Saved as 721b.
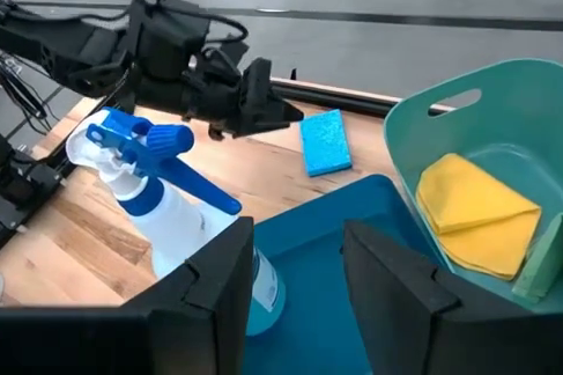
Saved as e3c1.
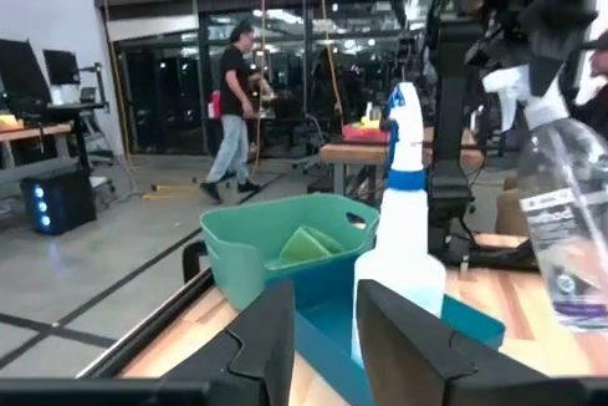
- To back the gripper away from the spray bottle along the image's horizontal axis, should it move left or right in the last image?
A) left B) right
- A) left
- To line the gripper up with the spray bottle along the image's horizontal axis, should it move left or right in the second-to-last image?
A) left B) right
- A) left
